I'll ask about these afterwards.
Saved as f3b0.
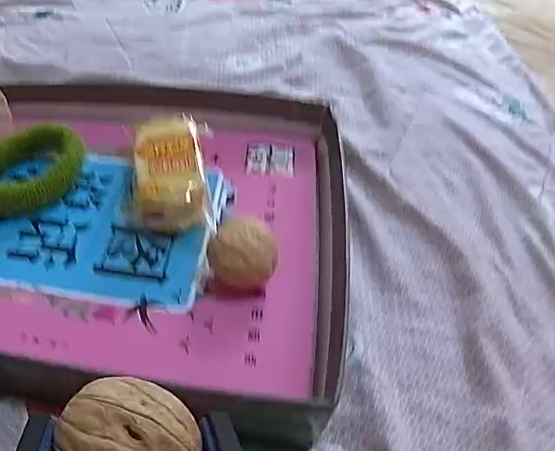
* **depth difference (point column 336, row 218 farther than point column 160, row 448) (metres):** 0.167
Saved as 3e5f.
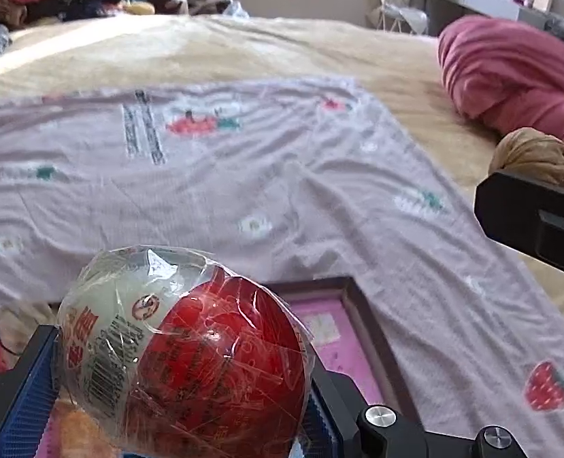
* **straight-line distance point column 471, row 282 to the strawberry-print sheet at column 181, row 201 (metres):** 0.353
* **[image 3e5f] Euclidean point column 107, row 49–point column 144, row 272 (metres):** 1.102
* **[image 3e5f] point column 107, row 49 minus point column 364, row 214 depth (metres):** 0.470
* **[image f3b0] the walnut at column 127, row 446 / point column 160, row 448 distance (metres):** 0.007
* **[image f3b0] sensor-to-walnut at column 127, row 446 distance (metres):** 0.095
